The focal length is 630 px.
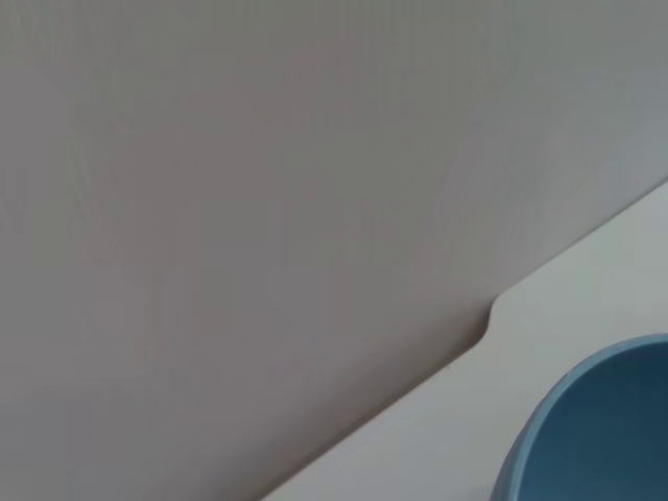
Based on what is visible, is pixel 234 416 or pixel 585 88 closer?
pixel 234 416

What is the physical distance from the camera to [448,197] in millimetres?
382

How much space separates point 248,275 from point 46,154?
0.362ft

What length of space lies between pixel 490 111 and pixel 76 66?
239 mm

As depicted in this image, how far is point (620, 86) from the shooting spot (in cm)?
45.9

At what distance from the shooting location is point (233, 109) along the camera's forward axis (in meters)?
0.267

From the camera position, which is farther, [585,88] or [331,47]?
[585,88]

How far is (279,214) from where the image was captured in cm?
30.4

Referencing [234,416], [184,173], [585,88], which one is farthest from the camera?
[585,88]

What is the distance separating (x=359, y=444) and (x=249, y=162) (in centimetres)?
17.8

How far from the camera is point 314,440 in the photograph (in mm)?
387

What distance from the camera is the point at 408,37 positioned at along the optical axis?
1.031 feet

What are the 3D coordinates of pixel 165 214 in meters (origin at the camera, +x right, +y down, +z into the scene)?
(-0.067, -0.016, 0.266)

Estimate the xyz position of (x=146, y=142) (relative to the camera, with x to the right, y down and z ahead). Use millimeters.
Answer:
(-70, -43, 249)

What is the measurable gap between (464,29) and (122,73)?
0.187 meters

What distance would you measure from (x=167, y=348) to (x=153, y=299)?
0.092ft

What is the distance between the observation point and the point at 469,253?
418 mm

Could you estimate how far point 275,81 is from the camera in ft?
0.902

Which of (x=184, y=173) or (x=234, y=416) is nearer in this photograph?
(x=184, y=173)

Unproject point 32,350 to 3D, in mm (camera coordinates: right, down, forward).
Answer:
(-116, 38, 253)

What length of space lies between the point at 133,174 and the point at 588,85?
1.050ft

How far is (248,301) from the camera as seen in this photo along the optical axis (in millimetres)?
313

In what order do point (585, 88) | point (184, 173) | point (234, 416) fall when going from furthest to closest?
point (585, 88), point (234, 416), point (184, 173)
